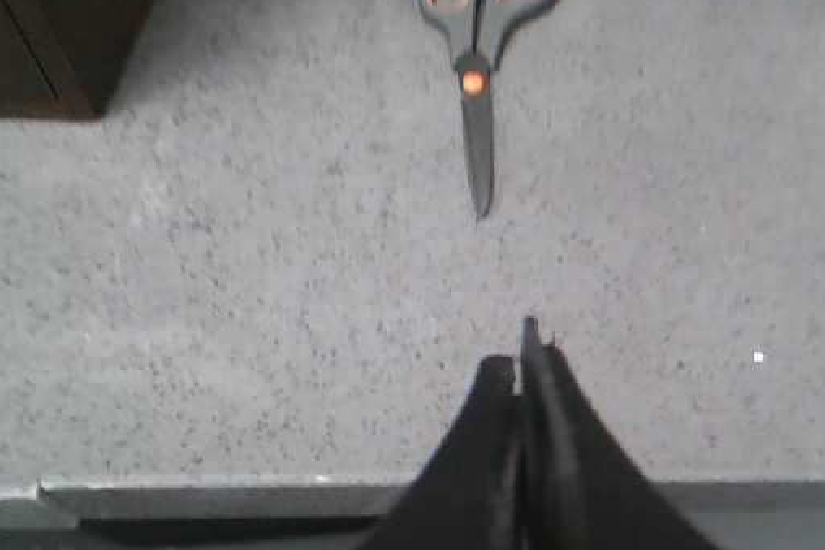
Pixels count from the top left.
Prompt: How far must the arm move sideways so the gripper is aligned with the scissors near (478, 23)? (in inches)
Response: Left: 0.9 inches.

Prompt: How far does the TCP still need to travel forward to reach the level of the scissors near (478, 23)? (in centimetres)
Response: 33.7 centimetres.

